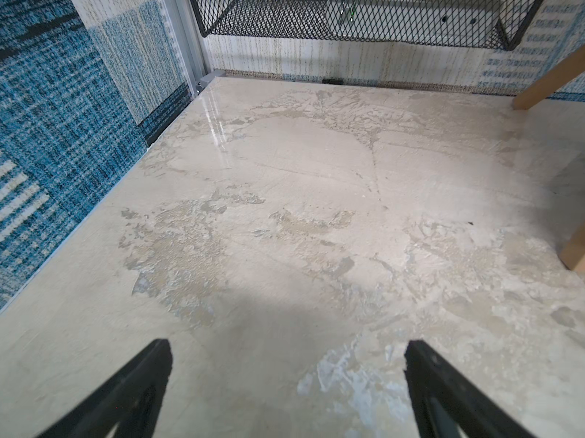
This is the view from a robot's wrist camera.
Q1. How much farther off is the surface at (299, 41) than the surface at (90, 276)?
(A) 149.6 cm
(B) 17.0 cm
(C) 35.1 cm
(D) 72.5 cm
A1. (B)

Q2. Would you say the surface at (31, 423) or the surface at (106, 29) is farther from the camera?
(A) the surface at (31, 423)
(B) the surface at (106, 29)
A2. (B)

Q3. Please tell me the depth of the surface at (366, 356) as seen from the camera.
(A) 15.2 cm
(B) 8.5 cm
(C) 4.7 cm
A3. (A)

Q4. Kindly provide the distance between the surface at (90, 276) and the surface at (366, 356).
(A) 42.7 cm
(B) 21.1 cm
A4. (B)

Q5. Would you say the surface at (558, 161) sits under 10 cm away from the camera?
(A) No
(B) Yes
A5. (A)

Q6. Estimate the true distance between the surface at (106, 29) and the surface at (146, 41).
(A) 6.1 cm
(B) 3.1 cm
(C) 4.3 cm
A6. (A)

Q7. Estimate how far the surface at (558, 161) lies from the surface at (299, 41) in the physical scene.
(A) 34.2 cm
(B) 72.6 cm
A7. (A)

